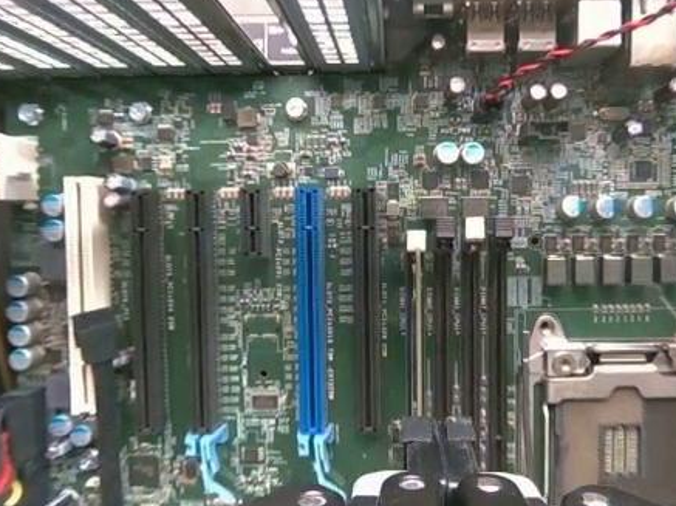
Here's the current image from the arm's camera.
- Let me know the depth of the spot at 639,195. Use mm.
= 217
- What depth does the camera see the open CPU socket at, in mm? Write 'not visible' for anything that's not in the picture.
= 220
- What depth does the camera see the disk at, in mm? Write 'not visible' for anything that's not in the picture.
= not visible
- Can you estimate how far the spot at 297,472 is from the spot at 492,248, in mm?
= 113
